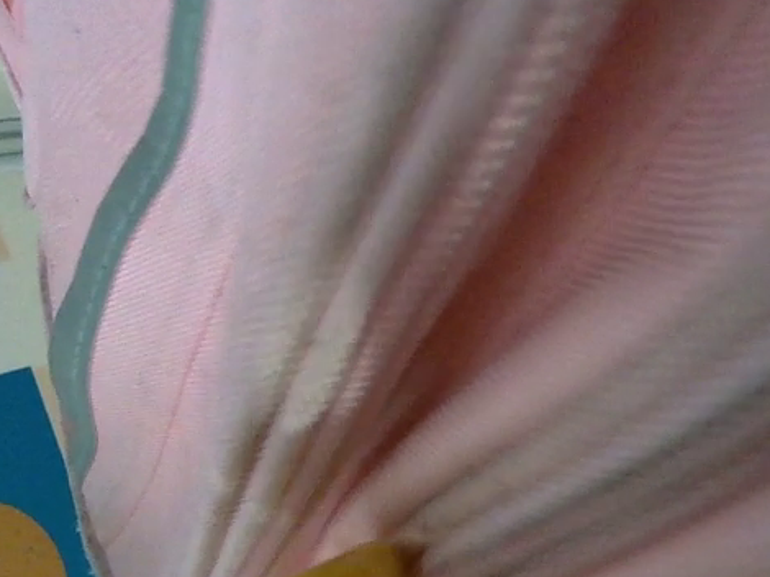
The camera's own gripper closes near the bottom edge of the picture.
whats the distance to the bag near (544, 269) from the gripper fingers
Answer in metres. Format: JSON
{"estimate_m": 0.048}
